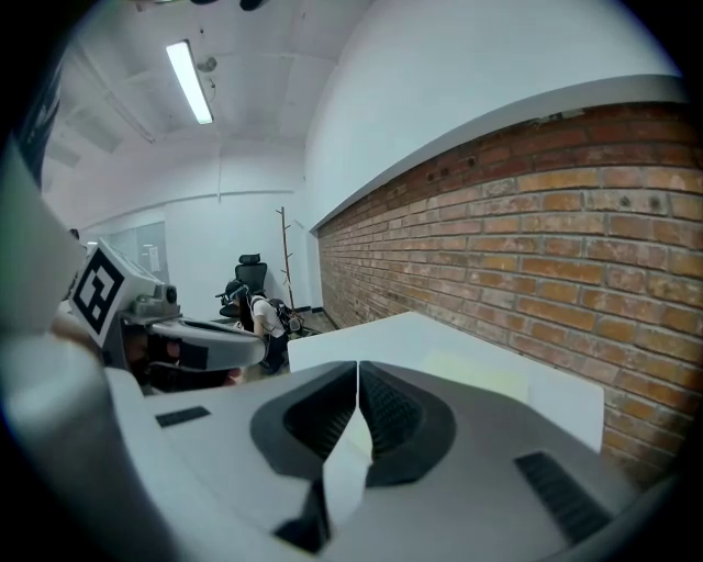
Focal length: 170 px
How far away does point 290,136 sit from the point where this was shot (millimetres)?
2273 millimetres
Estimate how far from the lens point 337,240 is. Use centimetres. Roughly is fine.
179 centimetres
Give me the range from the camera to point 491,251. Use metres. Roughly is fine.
0.44 metres
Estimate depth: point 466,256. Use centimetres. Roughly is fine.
53 centimetres
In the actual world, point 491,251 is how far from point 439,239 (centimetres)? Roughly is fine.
22 centimetres
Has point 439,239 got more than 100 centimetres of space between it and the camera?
No
